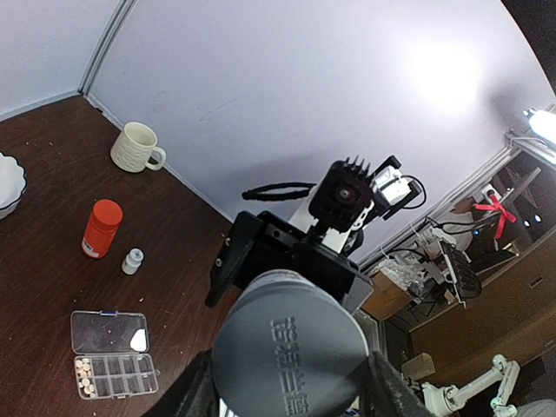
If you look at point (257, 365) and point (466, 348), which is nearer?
point (257, 365)

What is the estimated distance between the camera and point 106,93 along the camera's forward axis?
71.4 cm

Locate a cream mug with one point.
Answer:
(137, 146)

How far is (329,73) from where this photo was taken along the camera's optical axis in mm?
635

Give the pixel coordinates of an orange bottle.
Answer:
(102, 228)

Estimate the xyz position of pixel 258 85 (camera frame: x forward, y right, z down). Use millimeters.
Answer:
(672, -69, -325)

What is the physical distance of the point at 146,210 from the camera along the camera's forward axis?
61.0 centimetres

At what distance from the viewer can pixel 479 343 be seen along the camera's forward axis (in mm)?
2163

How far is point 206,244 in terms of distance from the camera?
2.242ft

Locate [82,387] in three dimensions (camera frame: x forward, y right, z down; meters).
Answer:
(0.298, -0.290, 0.242)

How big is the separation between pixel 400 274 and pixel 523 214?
382.6cm

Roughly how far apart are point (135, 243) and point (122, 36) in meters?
0.591

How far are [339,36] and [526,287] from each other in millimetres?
2893

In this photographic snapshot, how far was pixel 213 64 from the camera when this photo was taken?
0.656m

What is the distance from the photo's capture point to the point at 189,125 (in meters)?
0.745

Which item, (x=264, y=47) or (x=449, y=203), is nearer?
(x=264, y=47)

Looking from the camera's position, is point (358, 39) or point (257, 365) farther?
point (358, 39)

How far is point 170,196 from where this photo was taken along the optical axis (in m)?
0.697

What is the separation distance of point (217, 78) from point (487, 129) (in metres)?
0.722
